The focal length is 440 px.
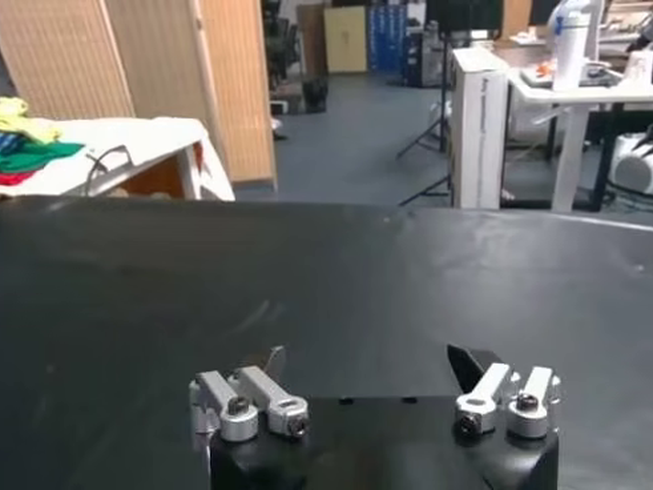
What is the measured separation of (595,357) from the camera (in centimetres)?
33.2

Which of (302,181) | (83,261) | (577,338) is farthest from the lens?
(302,181)

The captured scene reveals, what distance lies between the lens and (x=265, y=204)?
2.150ft

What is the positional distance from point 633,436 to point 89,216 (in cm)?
70.9

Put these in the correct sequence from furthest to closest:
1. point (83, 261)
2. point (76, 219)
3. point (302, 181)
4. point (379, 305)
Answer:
1. point (302, 181)
2. point (76, 219)
3. point (83, 261)
4. point (379, 305)

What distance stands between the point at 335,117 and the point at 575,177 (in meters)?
3.596

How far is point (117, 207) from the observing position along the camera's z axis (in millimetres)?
699

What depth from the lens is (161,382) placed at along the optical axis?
1.171ft

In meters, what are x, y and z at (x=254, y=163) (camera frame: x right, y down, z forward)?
(-0.452, -0.517, 2.809)

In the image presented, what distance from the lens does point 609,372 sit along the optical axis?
12.51 inches

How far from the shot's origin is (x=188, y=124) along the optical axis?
1.255 meters

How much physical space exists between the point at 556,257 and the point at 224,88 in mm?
2322

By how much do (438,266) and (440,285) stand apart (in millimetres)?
35

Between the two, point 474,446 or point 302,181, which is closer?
point 474,446

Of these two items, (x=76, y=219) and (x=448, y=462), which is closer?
(x=448, y=462)

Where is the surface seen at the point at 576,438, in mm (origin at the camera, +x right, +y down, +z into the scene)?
(163, 126, 274)

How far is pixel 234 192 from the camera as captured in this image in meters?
2.834

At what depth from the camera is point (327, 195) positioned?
2.818 m

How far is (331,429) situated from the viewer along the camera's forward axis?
147mm

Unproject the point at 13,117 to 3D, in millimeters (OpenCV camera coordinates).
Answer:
(-630, -256, 910)

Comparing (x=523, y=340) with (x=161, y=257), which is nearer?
(x=523, y=340)

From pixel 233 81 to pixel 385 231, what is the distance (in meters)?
2.189

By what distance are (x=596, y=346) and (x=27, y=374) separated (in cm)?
47.7
